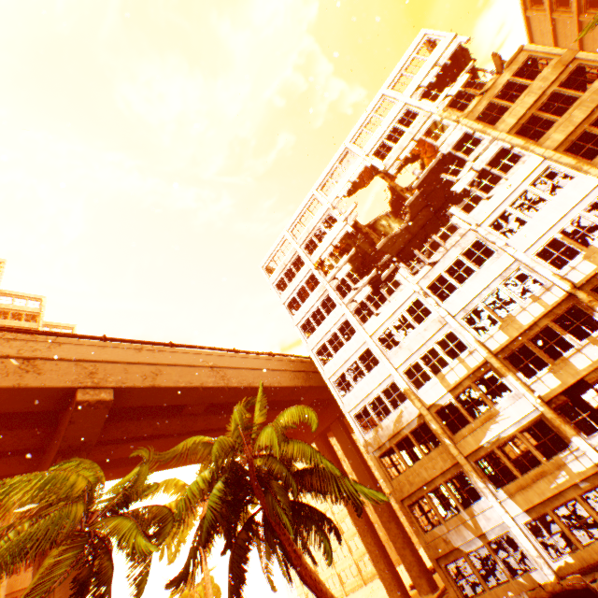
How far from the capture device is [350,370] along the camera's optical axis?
2544 centimetres

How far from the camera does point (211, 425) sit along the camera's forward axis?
2420cm

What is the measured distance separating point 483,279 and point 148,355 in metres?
20.8

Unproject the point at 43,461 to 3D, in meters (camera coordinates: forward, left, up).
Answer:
(17.42, 14.89, -9.45)

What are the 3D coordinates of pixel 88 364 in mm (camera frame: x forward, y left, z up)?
(16109, 11352, -3549)

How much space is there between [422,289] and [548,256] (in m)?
8.18

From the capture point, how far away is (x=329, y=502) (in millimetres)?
58500

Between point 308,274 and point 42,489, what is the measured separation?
2284 cm

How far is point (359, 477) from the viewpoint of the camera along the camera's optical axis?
2930 centimetres

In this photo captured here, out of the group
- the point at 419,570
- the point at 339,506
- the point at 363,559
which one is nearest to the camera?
the point at 419,570

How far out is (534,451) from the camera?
574 inches

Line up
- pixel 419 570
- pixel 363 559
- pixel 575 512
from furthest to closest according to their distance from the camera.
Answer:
pixel 363 559
pixel 419 570
pixel 575 512

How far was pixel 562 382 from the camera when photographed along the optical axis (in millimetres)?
14289

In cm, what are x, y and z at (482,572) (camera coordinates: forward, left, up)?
(1794, -1101, -1640)

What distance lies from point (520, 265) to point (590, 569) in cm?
1380

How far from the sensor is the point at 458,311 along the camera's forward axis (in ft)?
59.6

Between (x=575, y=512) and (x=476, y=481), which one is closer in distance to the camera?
(x=476, y=481)

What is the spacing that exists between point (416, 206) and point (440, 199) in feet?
10.9

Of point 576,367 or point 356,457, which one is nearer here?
point 576,367

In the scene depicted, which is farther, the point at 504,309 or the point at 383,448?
the point at 504,309

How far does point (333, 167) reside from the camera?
28.5m

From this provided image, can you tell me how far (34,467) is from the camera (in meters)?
18.0

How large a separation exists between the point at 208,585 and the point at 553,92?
3570 centimetres
